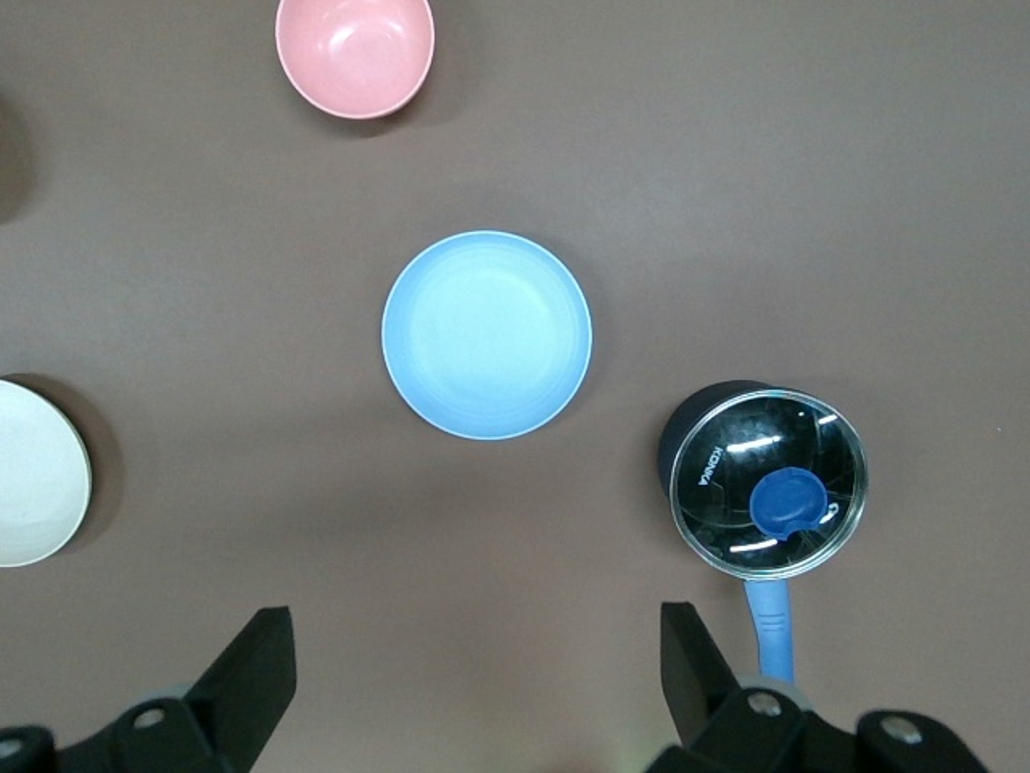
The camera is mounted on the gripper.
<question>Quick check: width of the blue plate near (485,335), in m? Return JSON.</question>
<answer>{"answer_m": 0.200}</answer>
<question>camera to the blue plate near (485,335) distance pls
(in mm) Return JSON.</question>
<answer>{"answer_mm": 612}</answer>
